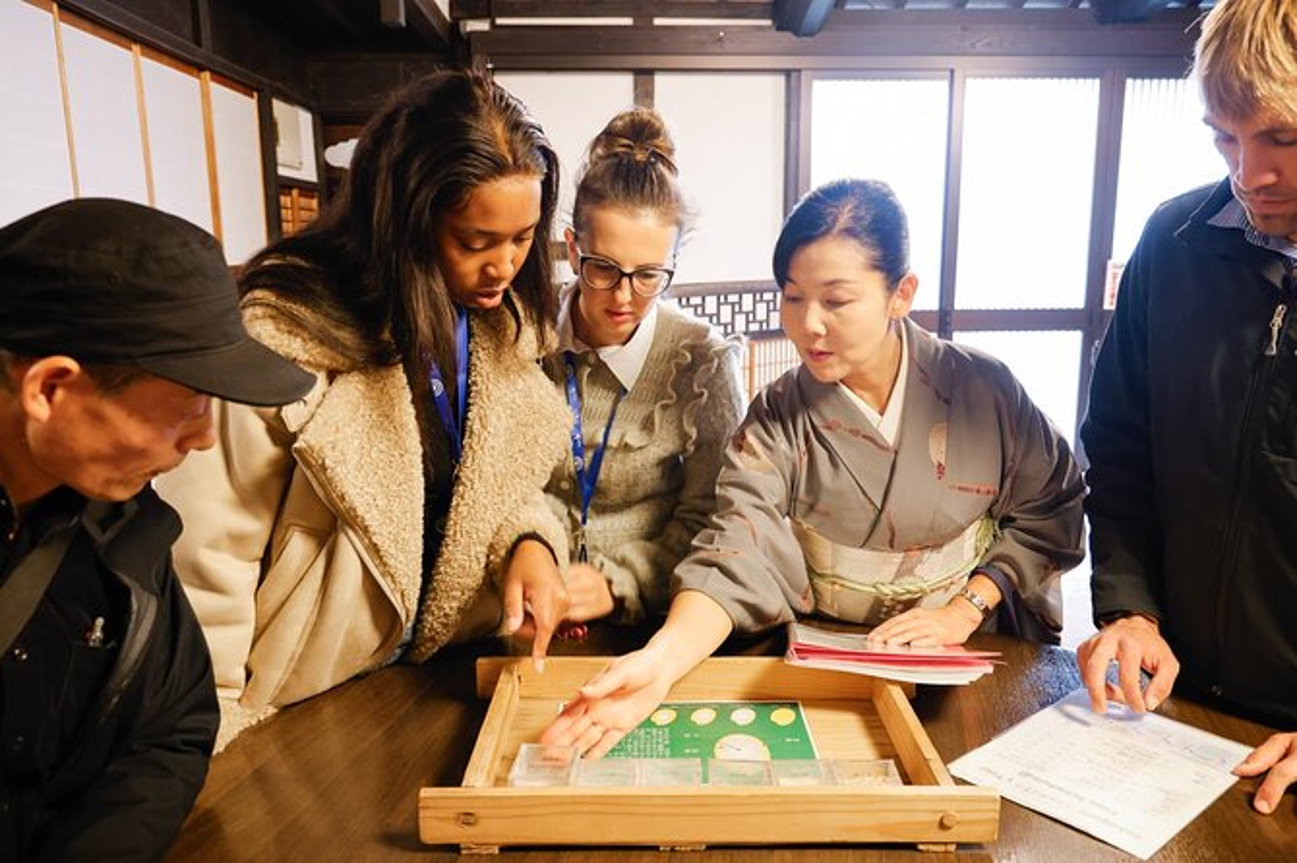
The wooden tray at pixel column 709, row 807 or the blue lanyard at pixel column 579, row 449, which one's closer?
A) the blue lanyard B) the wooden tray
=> B)
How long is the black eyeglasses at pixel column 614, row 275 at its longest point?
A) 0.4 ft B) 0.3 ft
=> A)
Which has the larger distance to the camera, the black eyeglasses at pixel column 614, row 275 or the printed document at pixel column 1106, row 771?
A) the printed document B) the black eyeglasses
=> B)
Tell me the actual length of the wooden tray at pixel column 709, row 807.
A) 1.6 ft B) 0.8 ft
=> A)
